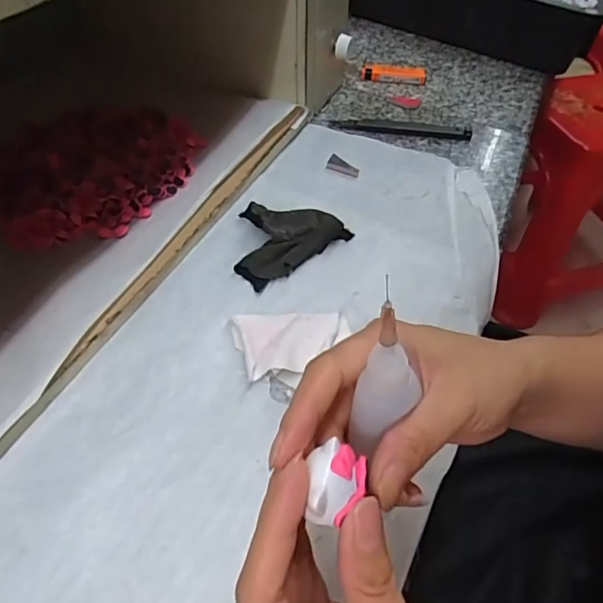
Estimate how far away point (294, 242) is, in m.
0.40
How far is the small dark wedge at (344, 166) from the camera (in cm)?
49.0
